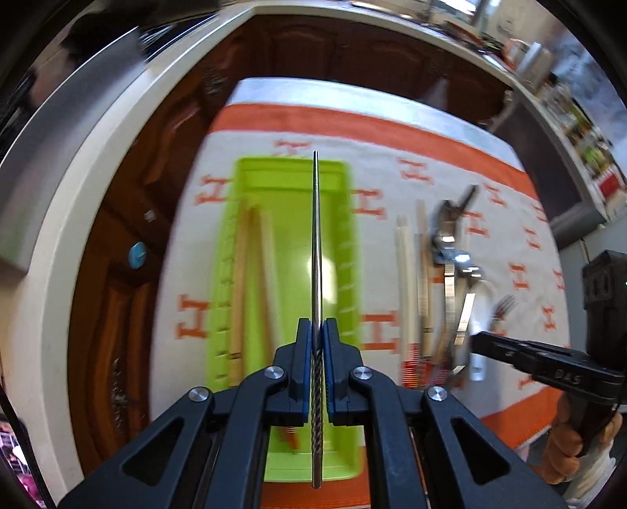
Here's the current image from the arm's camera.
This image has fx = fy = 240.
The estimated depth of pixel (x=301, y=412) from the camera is 7cm.
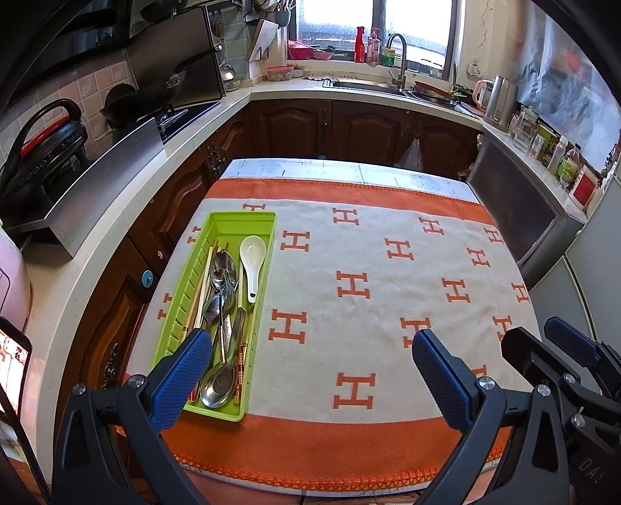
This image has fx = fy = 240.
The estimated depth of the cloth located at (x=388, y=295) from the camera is 33cm.
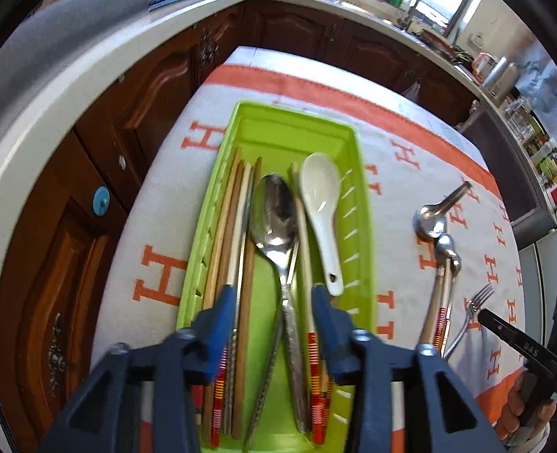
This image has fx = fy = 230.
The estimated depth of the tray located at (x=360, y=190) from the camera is 18cm.
